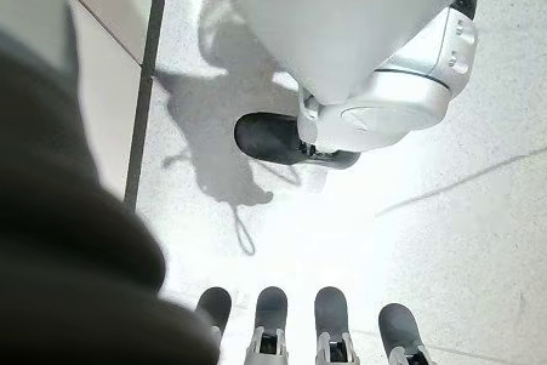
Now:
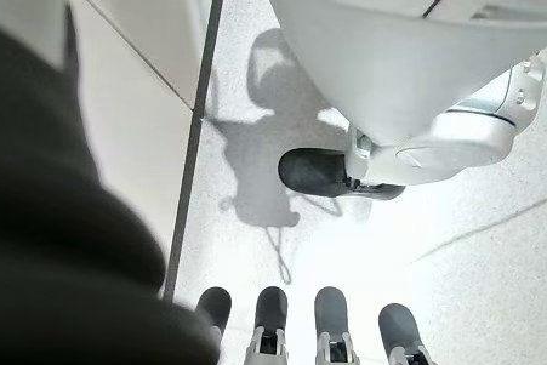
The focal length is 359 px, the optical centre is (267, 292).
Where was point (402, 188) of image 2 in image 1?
[357, 155]
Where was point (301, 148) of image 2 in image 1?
[257, 113]
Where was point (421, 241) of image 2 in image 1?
[373, 210]
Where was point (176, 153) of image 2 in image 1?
[125, 111]
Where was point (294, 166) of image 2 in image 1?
[249, 131]
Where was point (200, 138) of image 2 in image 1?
[151, 98]
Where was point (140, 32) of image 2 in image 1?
out of view
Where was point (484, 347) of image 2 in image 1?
[428, 311]
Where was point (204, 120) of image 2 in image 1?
[155, 78]
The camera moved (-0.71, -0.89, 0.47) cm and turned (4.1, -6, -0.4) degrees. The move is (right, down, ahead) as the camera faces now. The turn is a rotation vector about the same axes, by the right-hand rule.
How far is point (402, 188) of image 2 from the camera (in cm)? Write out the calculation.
In image 1: (357, 155)
Lens distortion: small
With the camera's turn undone = (357, 155) rotated by (-4.1, 6, 0.4) degrees = (396, 181)
Disparity in y = 181 − 188 = -7 px, too small to triangulate
Estimated depth ≈ 49.8 cm
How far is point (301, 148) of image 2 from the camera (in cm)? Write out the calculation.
In image 1: (257, 113)
Lens distortion: small
With the camera's turn undone = (257, 113) rotated by (-4.1, 6, 0.4) degrees = (296, 144)
Disparity in x = 296 − 301 = -5 px, too small to triangulate
Estimated depth ≈ 52.1 cm
